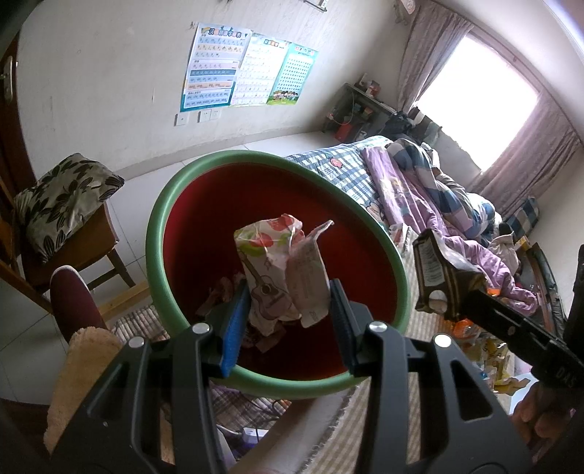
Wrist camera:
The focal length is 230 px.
**How far back from the surface at (128, 150) is the surface at (277, 136) along the optical axis? Answer in m.**
1.11 metres.

**How far back from the surface at (138, 213) is the surface at (366, 47) along the optical axis? Answer in m.**
0.78 metres.

**distance from camera to the surface at (278, 145)? Answer in m.**
2.04 metres.

**I need to know: is the surface at (375, 65) over 0.97 metres from the camera?**
Yes.

**What's the distance from my viewpoint to the surface at (349, 110)? Answer in m.**
2.53 metres.

**I'd like to know the distance between the surface at (278, 145) and the surface at (277, 136). Answer in m.**
0.18 metres.

